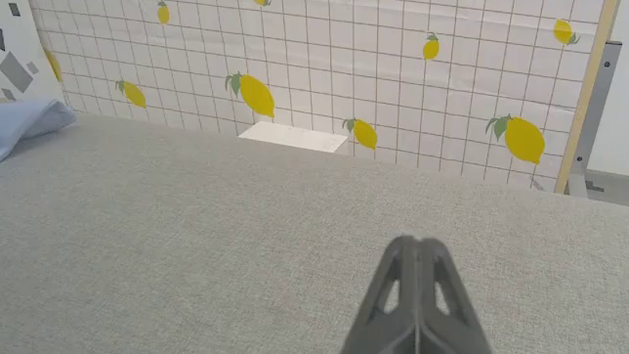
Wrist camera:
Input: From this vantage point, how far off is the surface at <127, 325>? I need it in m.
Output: The depth is 0.315 m.
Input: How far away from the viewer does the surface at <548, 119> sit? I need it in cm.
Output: I'd say 86.1 cm.
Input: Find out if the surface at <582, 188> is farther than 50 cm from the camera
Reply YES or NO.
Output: YES.
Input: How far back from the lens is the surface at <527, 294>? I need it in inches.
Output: Close to 12.3 in.
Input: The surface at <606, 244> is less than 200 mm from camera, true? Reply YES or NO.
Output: NO.
